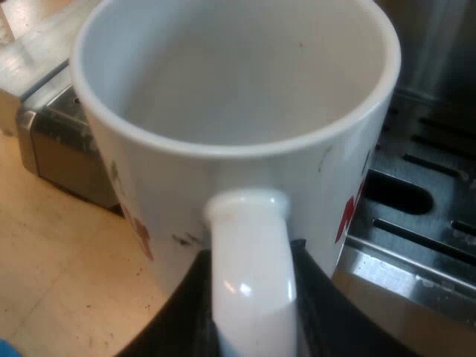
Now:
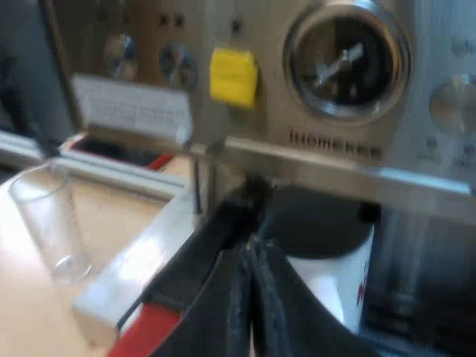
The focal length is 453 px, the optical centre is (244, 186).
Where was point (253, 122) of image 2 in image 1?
out of view
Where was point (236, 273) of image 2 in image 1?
on the gripper
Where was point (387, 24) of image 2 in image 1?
out of view
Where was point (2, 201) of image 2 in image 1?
out of view
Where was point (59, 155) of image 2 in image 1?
out of view
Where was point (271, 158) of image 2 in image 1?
out of view
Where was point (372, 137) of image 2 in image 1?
out of view
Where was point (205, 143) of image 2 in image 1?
out of view
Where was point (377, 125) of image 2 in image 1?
out of view
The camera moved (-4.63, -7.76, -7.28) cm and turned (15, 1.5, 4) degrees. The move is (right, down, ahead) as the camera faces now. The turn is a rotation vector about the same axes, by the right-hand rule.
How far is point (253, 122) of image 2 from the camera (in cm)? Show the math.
Match in image 1: out of view, so can't triangulate
Depth by eye ≈ 19.6 cm
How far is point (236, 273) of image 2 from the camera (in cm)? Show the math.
Match in image 1: it moves with the camera, so can't triangulate
Depth by eye ≈ 9.7 cm
